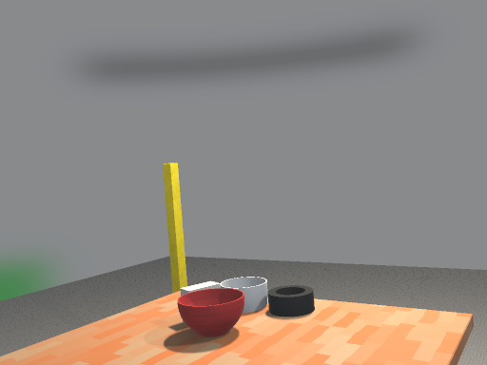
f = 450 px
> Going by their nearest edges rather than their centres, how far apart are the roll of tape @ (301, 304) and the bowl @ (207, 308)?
3.7 inches
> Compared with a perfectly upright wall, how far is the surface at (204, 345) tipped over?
90°
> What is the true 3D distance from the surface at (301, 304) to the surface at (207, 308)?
10.3 inches
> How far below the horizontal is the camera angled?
0°
